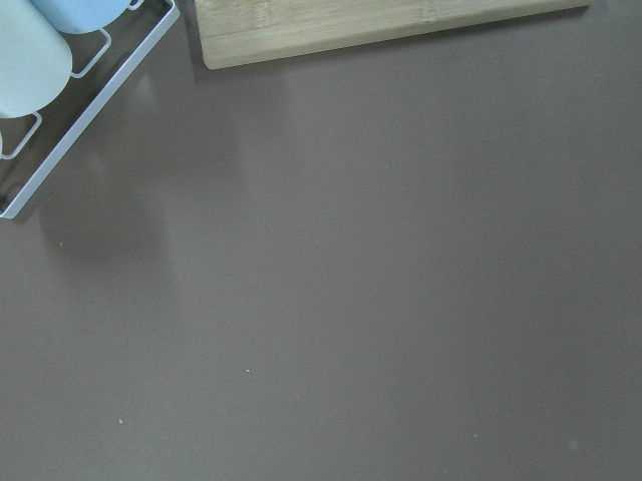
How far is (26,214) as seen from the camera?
1.261ft

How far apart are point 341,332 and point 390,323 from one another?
40mm

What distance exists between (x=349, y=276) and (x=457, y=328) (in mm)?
96

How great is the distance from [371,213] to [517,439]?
21.3 cm

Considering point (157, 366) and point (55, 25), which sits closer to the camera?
point (55, 25)

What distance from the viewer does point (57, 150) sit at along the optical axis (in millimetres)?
379

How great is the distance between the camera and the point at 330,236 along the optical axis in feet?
1.247

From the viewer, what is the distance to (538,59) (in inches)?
15.25

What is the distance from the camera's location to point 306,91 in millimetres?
388

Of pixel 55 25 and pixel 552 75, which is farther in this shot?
pixel 552 75

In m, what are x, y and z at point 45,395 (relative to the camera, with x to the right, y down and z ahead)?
(-0.222, 0.123, 0.375)

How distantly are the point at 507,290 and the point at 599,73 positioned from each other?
197 mm

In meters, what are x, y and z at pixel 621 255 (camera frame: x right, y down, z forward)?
(0.243, 0.010, 0.376)

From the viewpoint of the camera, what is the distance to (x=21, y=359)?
377 mm

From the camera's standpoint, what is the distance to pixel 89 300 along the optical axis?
14.93 inches

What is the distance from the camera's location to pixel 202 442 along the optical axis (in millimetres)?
371

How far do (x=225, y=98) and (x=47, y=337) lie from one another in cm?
24.3

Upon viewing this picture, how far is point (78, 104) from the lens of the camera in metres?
0.386

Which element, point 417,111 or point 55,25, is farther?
point 417,111

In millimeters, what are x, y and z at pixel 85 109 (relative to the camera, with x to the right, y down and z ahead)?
(-195, -111, 386)

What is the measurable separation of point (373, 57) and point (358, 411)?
29.0cm
